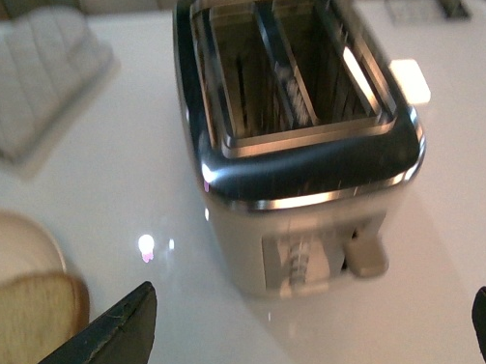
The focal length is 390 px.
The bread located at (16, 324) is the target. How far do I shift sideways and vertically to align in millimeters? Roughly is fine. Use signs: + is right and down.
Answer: [-227, +168]
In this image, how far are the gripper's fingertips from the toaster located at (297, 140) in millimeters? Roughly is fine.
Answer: 155
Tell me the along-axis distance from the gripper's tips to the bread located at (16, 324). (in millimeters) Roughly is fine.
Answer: 149
